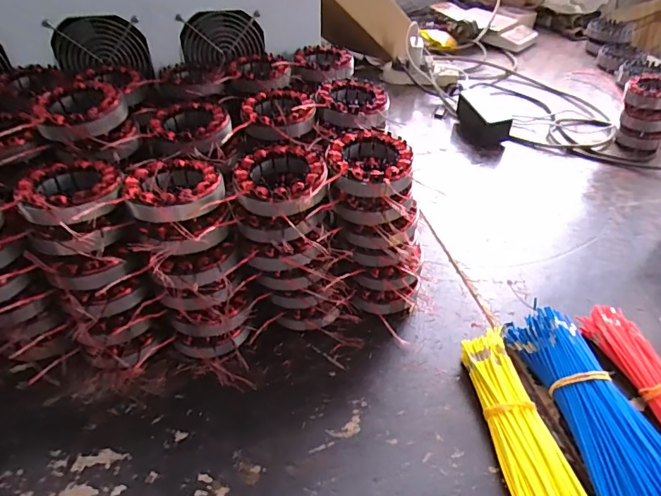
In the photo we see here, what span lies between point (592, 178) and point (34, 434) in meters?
0.86

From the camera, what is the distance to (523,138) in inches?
35.46

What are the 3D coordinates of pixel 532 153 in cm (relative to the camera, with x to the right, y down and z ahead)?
(37.8, -17.5, 86.6)

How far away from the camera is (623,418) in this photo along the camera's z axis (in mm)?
410

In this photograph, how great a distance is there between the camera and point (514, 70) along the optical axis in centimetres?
116.6

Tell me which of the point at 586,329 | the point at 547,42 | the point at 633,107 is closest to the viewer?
the point at 586,329

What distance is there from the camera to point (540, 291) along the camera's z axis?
584mm

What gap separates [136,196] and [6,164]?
17.0 centimetres

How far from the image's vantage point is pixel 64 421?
0.46 m

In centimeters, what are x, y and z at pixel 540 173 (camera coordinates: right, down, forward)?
(37.2, -13.1, 81.9)

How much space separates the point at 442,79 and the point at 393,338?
68.9cm

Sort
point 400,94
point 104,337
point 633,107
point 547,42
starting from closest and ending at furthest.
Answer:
point 104,337 < point 633,107 < point 400,94 < point 547,42

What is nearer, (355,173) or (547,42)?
(355,173)

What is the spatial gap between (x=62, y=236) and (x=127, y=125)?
0.504 feet

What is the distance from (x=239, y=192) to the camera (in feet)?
1.40

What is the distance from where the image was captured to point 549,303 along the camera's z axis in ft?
1.87

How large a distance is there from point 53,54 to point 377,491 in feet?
2.15

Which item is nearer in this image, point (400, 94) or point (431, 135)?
point (431, 135)

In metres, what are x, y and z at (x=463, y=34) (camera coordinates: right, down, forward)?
(0.356, -0.566, 1.254)

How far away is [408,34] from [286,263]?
2.408ft

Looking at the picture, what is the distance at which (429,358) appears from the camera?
508 mm

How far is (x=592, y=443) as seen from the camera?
403 millimetres

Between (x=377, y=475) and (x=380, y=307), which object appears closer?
(x=377, y=475)
